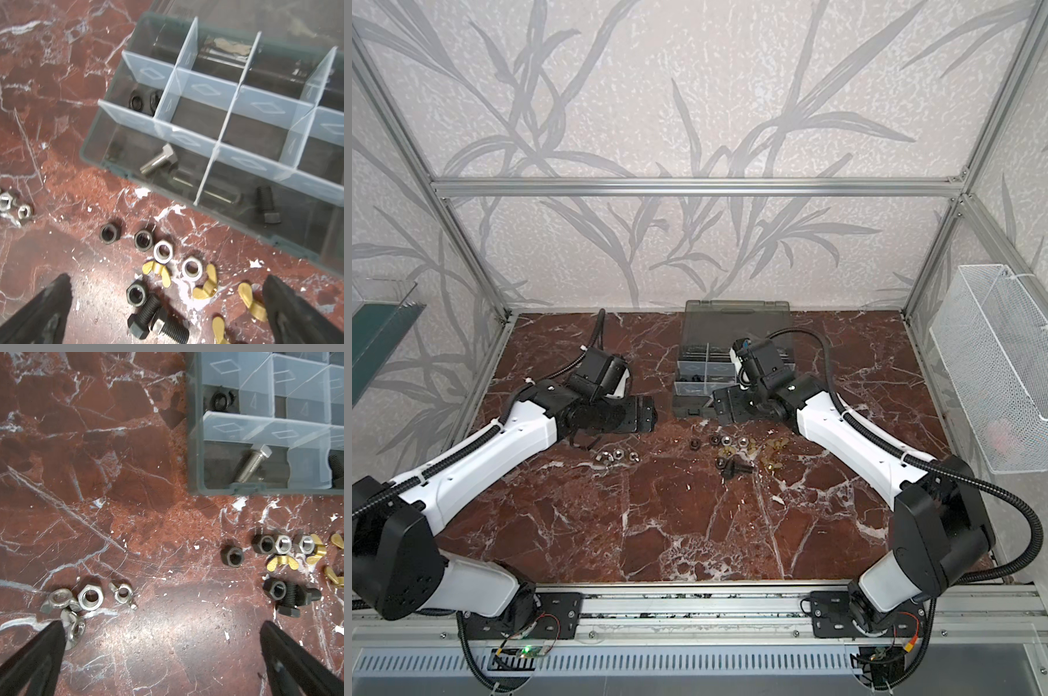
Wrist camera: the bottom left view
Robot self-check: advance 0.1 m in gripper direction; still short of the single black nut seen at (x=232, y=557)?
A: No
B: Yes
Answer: B
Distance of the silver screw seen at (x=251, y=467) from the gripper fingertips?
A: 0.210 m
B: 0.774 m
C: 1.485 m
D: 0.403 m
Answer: A
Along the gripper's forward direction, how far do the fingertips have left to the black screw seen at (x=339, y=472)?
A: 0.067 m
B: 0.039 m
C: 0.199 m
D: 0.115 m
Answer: C
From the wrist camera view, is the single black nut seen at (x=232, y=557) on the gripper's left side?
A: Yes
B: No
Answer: B
